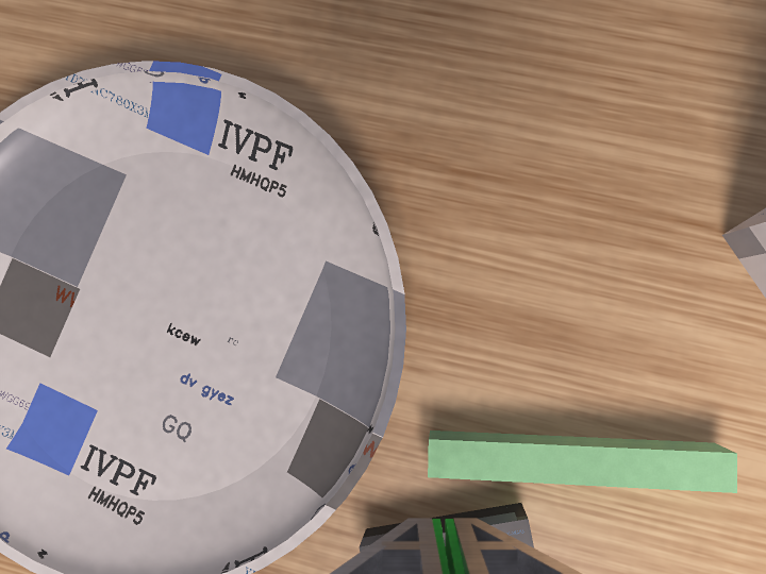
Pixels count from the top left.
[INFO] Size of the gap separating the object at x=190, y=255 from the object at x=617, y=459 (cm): 1.8
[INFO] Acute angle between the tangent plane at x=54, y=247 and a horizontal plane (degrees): 0
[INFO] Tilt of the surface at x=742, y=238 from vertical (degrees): 0
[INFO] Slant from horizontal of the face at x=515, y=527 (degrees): 1
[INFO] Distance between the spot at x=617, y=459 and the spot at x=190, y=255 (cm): 20.5
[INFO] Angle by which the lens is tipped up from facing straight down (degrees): 6
